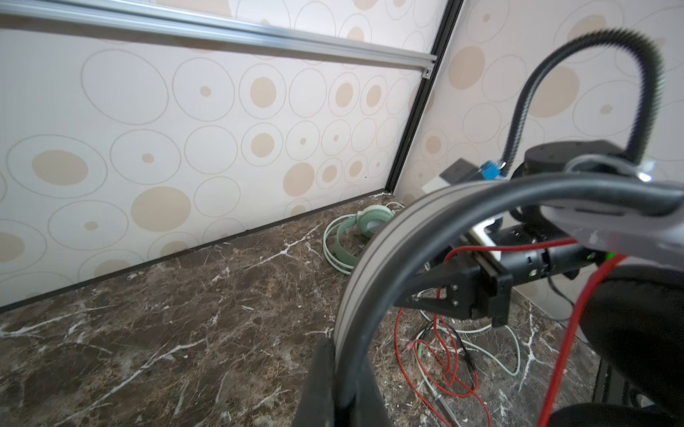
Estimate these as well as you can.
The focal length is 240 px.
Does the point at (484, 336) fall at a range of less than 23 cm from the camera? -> no
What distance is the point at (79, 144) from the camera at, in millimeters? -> approx. 376 mm
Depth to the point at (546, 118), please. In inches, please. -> approx. 23.1 in
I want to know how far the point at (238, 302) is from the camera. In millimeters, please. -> approx. 488 mm
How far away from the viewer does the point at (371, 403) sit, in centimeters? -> approx. 6.1 cm
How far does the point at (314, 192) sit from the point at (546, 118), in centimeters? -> approx. 63.5 cm
